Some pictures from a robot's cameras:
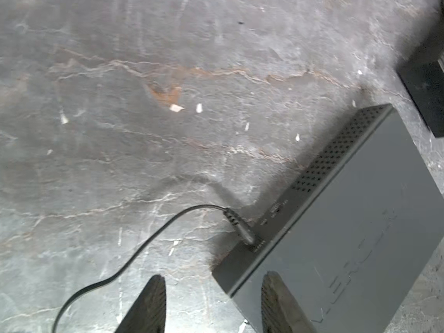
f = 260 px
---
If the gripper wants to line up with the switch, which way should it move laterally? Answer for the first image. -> Right
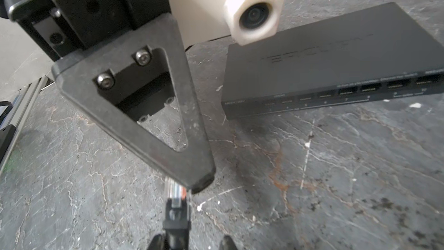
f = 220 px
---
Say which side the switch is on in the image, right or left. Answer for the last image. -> Right
